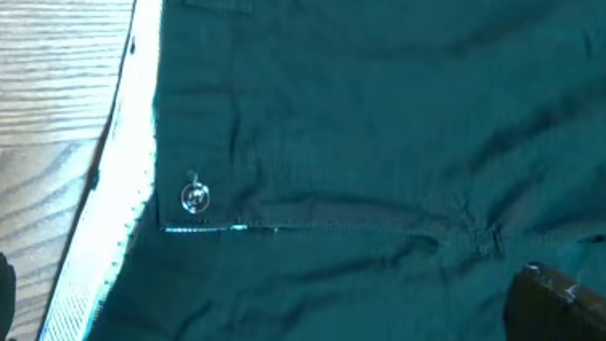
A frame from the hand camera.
> If we only count the gripper's forward direction, how far is the metal button @ (195, 192) from the fingertips? Tell me briefly.
The axial distance from the jaws to the metal button @ (195, 192) is 0.158 m.
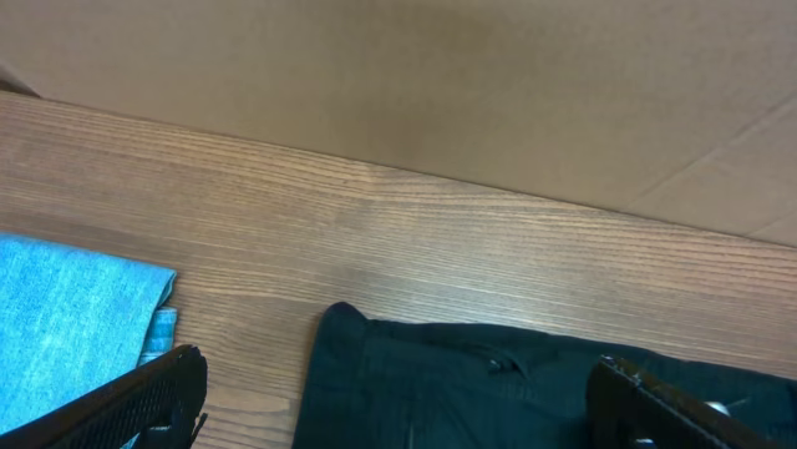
> If we only count the gripper's forward direction, how far is the black cloth @ (416, 386) from the fingertips? Tell me briefly.
The axial distance from the jaws to the black cloth @ (416, 386) is 0.194 m.
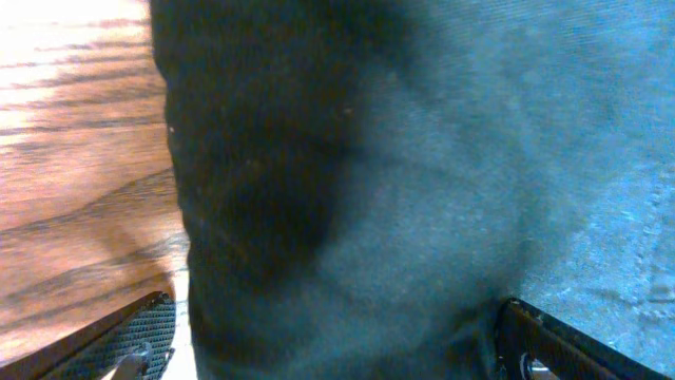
> If we only count the gripper's forward direction, how far is the black cloth @ (402, 131) from the fingertips? Tell me briefly.
The axial distance from the jaws to the black cloth @ (402, 131) is 0.019 m.
